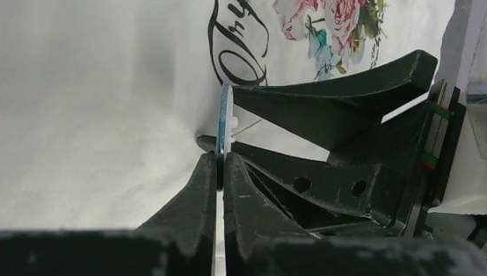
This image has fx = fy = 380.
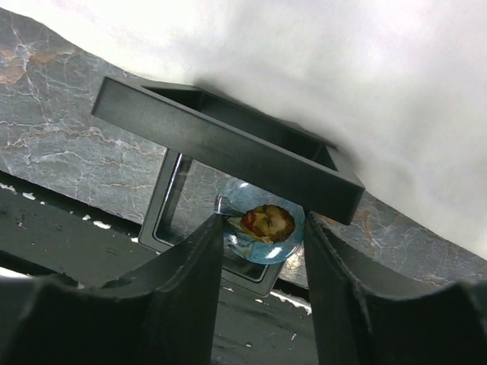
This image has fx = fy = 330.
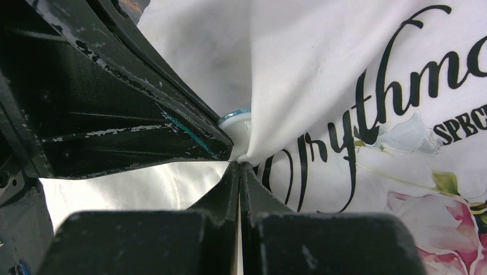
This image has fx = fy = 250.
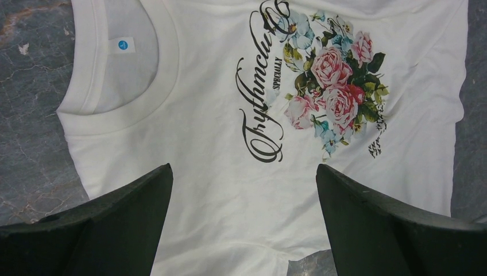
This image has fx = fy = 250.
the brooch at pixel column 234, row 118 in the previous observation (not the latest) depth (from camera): 0.119 m
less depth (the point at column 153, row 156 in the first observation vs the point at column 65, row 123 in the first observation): The point at column 65, row 123 in the first observation
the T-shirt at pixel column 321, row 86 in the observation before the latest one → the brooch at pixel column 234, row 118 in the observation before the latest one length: 0.044 m
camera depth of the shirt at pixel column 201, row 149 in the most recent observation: 0.298 m
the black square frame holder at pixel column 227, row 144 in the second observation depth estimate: 0.085 m
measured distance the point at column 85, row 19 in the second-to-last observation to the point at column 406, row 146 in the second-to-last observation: 0.143 m
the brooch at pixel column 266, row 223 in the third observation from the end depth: 0.136 m
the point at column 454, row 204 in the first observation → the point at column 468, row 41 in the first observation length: 0.704 m
